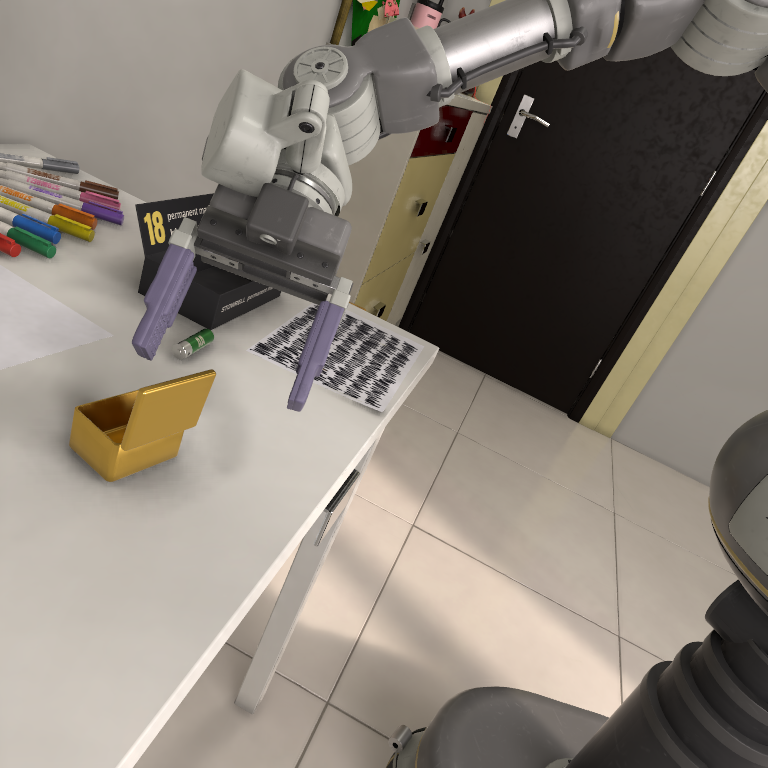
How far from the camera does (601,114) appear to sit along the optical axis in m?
2.276

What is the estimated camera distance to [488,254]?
2.578m

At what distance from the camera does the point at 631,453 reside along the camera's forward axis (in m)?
2.635

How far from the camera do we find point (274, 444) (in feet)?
1.649

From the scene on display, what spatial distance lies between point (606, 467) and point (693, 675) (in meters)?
1.796

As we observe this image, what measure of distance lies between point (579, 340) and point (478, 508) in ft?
3.421

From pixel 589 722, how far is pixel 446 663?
389mm

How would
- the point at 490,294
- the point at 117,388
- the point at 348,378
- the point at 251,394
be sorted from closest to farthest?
the point at 117,388 → the point at 251,394 → the point at 348,378 → the point at 490,294

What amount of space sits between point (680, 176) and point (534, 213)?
528 millimetres

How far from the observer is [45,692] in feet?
0.928

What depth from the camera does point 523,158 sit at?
7.902 feet

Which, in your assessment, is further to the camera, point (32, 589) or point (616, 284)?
point (616, 284)

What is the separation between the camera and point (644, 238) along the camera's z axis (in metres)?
2.377

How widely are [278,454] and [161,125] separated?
2.952 ft

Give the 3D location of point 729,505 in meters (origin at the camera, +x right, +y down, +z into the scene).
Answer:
(0.331, 0.116, 0.597)

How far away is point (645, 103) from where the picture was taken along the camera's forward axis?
2.222 m

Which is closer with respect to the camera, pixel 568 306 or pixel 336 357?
pixel 336 357

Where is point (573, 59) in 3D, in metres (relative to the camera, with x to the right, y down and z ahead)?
(0.150, -0.256, 0.493)

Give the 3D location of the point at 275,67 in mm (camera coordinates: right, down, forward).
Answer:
(-246, -717, 1412)

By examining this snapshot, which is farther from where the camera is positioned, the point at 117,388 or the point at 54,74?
the point at 54,74

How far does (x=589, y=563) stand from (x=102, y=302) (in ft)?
5.406

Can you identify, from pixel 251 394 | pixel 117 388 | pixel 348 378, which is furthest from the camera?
pixel 348 378

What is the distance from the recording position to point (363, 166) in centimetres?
165.5
